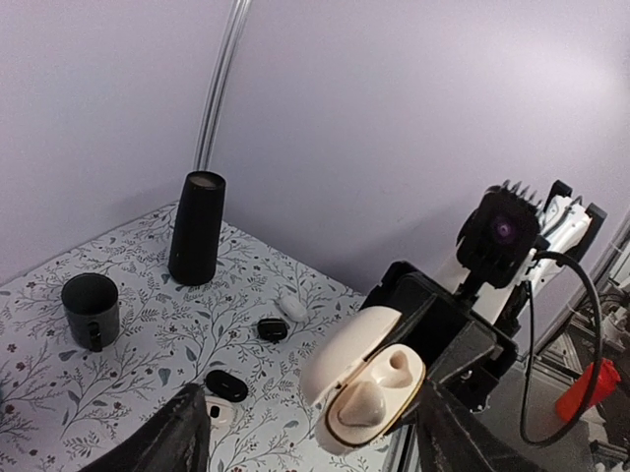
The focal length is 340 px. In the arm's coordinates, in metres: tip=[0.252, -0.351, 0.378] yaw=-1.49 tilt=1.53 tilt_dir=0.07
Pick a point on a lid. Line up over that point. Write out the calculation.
Lid: at (340, 356)
Going straight down, the gripper lands: below the image
Error right in the image: about 0.007 m
Error up in the image: about 0.016 m
Image right, in the arm's axes = (cos(yaw), sin(yaw)) = (cos(-1.49), sin(-1.49)) = (0.081, -0.997)
Image up, in the arm's axes = (-sin(yaw), cos(yaw)) = (0.997, 0.081)
Move = error right * image right + error up * image up = 0.007 * (0.081, -0.997) + 0.016 * (0.997, 0.081) = (0.017, -0.006) m
New position = tip + move = (0.252, -0.351) + (0.017, -0.006) = (0.269, -0.357) m
Length of the move = sqrt(0.017^2 + (-0.006)^2) = 0.018 m
Lined up before moving (within 0.02 m)? 0.018 < 0.02, so yes
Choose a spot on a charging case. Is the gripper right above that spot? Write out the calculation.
Charging case: at (377, 379)
Going straight down, the gripper lands: below the image
Error right in the image: about 0.029 m
Error up in the image: about 0.020 m
Image right, in the arm's axes = (cos(yaw), sin(yaw)) = (cos(-1.49), sin(-1.49)) = (0.081, -0.997)
Image up, in the arm's axes = (-sin(yaw), cos(yaw)) = (0.997, 0.081)
Move = error right * image right + error up * image up = 0.029 * (0.081, -0.997) + 0.020 * (0.997, 0.081) = (0.022, -0.027) m
New position = tip + move = (0.252, -0.351) + (0.022, -0.027) = (0.274, -0.378) m
Length of the move = sqrt(0.022^2 + (-0.027)^2) = 0.035 m
Lined up (within 0.02 m)? 0.035 >= 0.02, so no
